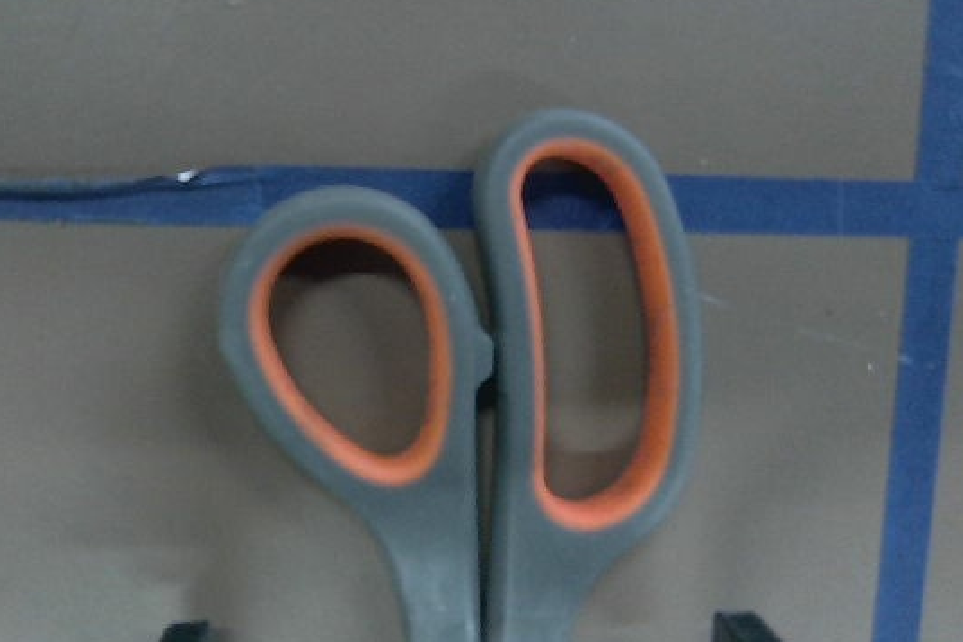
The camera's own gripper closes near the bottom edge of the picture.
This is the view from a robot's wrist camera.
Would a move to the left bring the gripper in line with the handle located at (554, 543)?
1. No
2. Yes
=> 1
